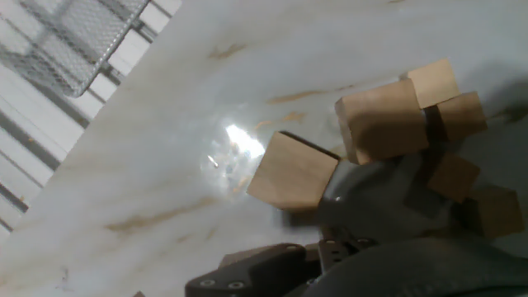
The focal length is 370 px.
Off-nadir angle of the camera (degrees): 4 degrees
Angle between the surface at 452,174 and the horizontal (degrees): 2 degrees
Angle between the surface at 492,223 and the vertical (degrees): 88 degrees
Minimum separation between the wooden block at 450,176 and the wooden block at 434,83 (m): 0.034 metres
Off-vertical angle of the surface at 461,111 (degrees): 88 degrees
